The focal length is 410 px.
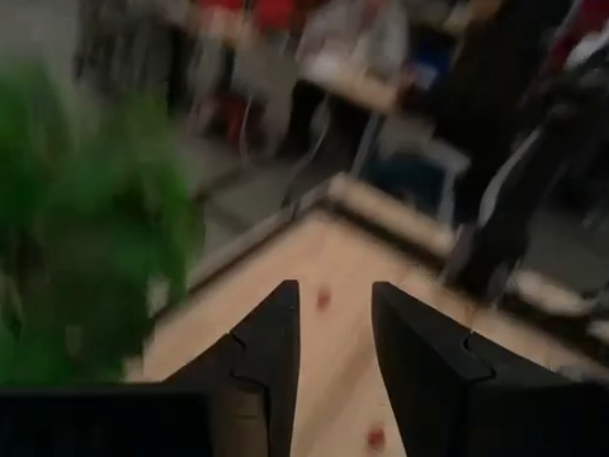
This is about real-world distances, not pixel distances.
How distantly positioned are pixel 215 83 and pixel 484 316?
8.689ft

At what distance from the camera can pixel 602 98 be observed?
371mm

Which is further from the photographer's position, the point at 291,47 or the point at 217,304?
the point at 291,47

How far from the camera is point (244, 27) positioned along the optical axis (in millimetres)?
2479

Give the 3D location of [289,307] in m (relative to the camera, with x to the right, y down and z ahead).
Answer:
(-0.003, 0.017, 0.088)

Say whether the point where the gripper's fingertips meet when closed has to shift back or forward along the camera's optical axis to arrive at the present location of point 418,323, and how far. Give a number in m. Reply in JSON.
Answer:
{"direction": "back", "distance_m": 0.029}

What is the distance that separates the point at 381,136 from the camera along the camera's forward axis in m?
2.434

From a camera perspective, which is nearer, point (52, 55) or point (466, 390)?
point (466, 390)

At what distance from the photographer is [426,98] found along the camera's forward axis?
6.446ft

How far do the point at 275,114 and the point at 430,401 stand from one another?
3.337 metres

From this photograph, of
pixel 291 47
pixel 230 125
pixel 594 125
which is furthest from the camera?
pixel 230 125

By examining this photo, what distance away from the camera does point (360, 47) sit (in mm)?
2474

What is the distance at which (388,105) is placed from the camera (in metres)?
2.021

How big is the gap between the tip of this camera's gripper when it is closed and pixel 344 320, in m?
0.587

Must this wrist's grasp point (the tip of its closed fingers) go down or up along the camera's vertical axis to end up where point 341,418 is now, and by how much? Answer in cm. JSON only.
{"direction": "down", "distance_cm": 23.0}

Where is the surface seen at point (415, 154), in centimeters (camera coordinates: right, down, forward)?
(58.8, -39.3, 218.4)

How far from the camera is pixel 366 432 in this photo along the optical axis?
53.0 centimetres

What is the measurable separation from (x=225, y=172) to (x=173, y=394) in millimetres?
2753

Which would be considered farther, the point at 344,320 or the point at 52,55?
the point at 52,55

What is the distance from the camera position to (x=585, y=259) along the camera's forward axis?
2.640 metres

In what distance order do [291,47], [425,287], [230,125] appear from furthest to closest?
[230,125] > [291,47] > [425,287]

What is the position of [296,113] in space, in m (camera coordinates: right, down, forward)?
(-0.059, -0.820, 2.940)

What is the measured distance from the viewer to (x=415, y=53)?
2684 mm

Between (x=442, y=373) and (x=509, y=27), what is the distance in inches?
82.55

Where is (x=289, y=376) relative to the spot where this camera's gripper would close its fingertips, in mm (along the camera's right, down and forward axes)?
(-12, 9, -29)

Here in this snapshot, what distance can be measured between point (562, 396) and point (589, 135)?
437 millimetres

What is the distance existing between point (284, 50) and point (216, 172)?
889 mm
